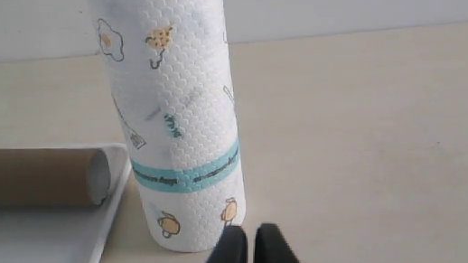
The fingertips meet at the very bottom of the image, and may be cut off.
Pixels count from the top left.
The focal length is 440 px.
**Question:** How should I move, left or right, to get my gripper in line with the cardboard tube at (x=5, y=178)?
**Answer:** left

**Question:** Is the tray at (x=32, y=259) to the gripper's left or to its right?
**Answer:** left

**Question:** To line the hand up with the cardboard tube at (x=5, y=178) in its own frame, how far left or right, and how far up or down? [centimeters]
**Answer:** left 20; down 9

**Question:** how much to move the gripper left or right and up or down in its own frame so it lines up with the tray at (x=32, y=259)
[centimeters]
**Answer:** left 17; down 14

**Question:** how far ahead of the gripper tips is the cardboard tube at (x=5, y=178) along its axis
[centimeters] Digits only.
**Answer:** 24

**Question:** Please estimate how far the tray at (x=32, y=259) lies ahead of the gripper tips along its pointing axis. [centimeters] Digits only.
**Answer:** 20

